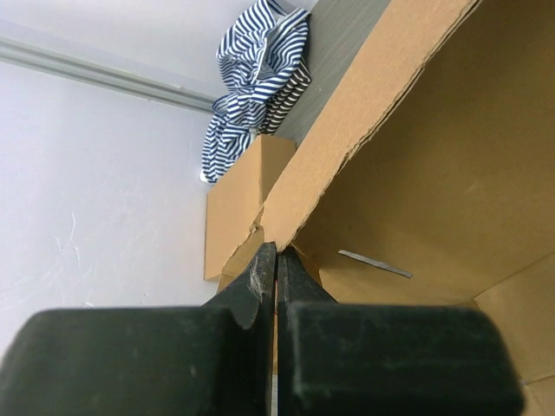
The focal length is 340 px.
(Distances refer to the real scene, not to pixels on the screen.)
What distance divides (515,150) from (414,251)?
0.250ft

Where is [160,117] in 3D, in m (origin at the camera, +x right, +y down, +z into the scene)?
(-0.248, -0.195, 0.717)

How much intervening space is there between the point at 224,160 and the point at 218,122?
7.5 cm

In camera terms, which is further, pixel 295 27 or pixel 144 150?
pixel 144 150

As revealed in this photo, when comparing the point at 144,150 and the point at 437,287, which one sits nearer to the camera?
the point at 437,287

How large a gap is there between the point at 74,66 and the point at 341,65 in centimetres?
51.4

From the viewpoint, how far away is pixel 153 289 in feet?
1.993

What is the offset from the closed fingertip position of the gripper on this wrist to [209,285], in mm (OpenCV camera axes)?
(-131, 131, 511)

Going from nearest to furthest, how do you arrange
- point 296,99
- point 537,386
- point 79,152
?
point 537,386 < point 296,99 < point 79,152

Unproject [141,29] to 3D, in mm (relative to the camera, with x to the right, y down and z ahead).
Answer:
(-239, -317, 590)

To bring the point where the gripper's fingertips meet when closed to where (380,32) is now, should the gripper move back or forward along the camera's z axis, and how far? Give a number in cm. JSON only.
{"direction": "back", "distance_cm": 3.3}

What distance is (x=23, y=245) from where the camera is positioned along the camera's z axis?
0.532m

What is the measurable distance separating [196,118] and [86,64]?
230 millimetres

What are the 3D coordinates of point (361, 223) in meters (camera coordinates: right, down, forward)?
(0.045, 0.007, 0.183)

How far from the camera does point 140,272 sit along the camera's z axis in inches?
23.80

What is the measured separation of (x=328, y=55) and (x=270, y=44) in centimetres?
9.7

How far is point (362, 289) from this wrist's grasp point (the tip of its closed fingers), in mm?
88

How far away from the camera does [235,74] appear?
60.5cm

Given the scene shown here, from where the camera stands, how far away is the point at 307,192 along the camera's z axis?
0.127m

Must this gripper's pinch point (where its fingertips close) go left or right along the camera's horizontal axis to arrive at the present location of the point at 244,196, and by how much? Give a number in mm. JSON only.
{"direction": "left", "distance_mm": 49}

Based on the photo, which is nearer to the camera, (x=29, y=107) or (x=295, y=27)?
(x=295, y=27)

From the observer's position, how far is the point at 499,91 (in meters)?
0.143

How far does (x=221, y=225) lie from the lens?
0.599 metres

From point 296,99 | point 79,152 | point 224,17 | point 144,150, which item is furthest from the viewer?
point 144,150

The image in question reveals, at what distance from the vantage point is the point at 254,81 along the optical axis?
553 millimetres

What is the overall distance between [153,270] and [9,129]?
1.121ft

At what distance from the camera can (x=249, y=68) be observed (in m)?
0.559
